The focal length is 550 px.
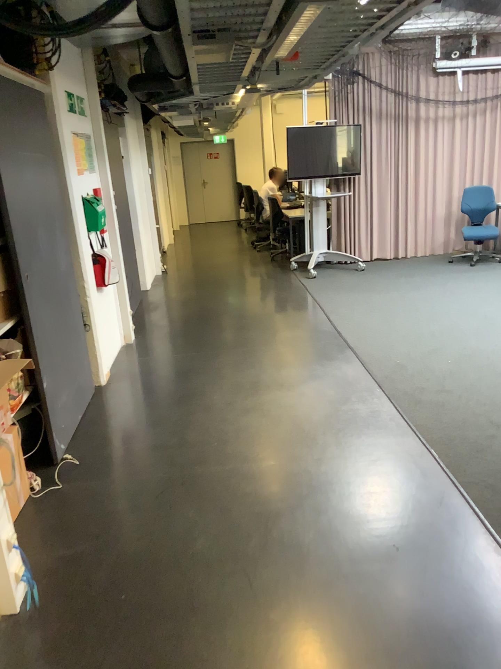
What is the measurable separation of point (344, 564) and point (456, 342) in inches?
108

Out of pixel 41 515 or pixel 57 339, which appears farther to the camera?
pixel 57 339

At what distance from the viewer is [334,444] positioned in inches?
122

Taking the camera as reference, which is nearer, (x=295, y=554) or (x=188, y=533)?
(x=295, y=554)

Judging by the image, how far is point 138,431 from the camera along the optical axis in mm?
3398

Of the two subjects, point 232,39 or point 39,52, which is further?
point 39,52

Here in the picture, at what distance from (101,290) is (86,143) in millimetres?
1134

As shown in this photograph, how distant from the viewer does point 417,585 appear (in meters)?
2.06

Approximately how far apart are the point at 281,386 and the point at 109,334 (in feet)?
5.16

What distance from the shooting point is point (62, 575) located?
88.3 inches

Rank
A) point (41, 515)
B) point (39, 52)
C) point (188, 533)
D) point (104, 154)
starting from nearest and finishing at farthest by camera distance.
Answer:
point (188, 533) < point (41, 515) < point (39, 52) < point (104, 154)

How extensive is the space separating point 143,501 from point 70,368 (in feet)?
3.63

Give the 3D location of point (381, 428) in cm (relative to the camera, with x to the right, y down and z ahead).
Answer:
(77, 59, 322)

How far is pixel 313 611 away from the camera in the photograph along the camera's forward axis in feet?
6.49

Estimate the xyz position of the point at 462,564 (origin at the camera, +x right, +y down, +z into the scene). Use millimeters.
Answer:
(825, 920, 2152)

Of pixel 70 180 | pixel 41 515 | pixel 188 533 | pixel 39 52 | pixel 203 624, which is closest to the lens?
pixel 203 624

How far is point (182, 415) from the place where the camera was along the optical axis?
11.7 feet

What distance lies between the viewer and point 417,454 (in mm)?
2920

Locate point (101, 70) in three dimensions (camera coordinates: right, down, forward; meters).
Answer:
(-1.26, -2.19, 4.73)

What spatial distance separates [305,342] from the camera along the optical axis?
4766 millimetres

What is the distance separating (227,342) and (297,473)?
2226 millimetres

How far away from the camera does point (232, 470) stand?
290 centimetres

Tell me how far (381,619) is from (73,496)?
1.59 m
